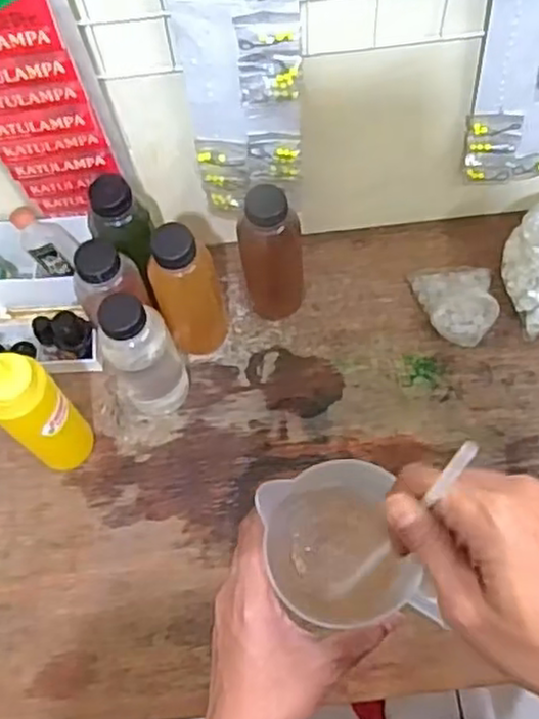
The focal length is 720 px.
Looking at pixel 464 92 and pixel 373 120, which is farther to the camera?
pixel 373 120

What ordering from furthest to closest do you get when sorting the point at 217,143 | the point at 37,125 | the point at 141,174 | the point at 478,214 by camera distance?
the point at 478,214
the point at 141,174
the point at 217,143
the point at 37,125

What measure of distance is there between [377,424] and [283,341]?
13.9 cm

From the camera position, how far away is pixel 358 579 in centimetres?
56.0

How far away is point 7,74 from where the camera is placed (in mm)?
556

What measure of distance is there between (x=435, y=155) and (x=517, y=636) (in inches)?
22.41

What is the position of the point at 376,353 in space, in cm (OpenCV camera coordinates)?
(11.9, -0.8, 80.4)

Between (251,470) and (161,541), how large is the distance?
0.11 m

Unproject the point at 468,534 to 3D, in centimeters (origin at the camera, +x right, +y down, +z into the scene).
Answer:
(9.0, 7.8, 33.2)

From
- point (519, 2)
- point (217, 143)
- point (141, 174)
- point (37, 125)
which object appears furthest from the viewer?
point (141, 174)

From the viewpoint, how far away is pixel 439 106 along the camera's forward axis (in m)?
0.71

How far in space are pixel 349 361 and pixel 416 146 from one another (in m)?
0.25

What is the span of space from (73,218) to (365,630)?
1.697 ft

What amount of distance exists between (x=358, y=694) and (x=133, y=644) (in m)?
0.21

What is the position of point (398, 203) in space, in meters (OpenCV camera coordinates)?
(0.152, -0.185, 0.840)

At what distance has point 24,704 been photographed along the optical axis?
0.69 metres

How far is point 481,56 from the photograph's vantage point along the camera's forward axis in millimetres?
629

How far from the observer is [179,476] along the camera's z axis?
0.76 metres

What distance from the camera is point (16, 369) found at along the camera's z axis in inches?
24.22

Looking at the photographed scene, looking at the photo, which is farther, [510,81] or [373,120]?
[373,120]

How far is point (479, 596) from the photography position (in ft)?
1.08

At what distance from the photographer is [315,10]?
23.17 inches

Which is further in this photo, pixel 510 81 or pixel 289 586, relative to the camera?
pixel 510 81
